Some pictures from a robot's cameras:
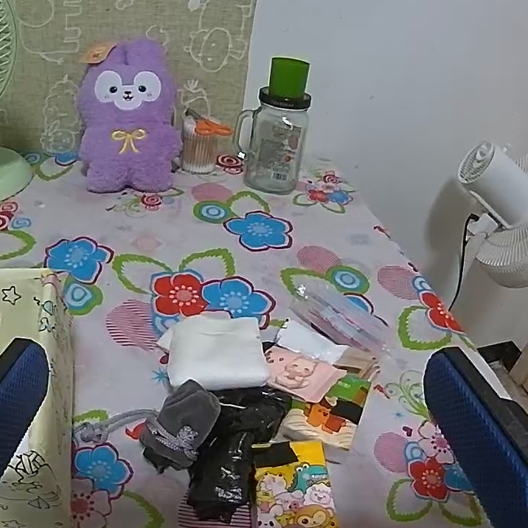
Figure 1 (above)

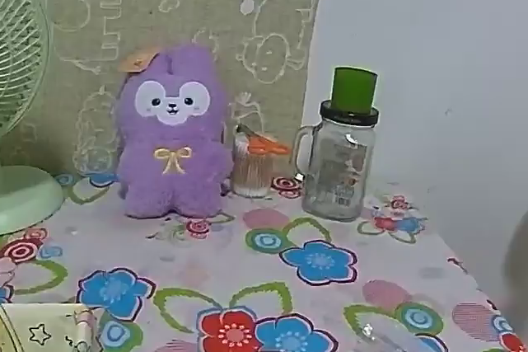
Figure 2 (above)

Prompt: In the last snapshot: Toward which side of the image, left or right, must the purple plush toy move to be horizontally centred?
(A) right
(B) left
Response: (A) right

